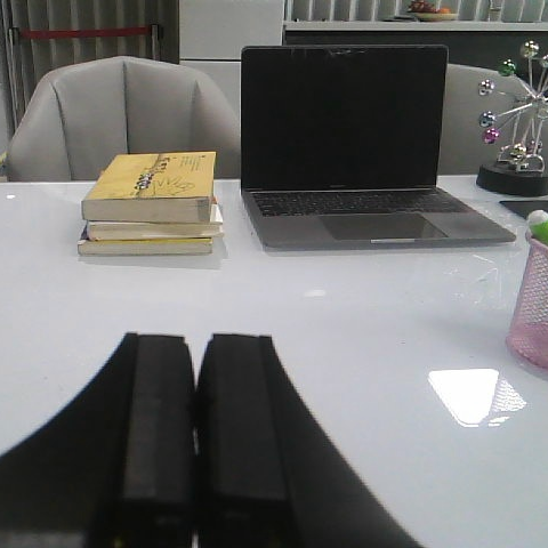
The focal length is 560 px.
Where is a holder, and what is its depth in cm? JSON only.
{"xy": [533, 339], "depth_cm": 43.6}
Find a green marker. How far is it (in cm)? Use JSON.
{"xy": [544, 228], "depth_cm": 42.1}
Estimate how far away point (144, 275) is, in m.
0.592
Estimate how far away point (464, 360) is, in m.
0.452
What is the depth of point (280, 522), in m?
0.069
